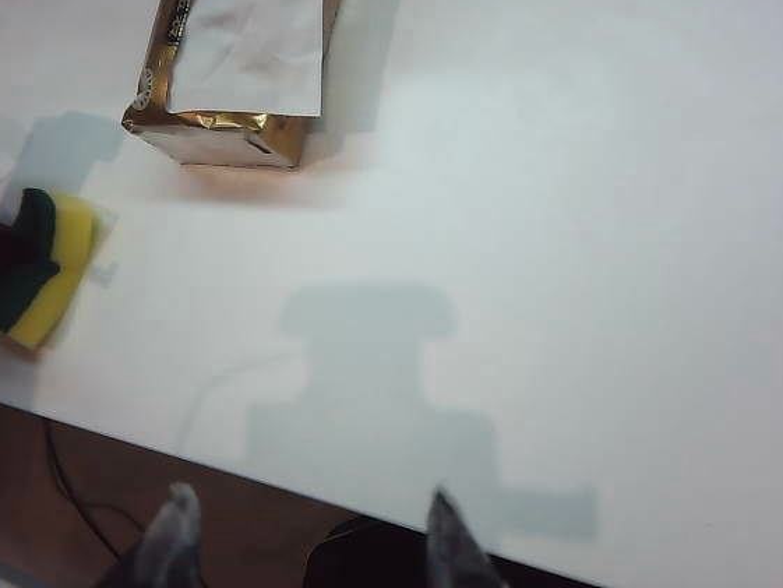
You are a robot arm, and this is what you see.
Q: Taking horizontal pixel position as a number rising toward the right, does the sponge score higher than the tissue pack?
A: no
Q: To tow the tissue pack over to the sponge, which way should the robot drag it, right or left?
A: left
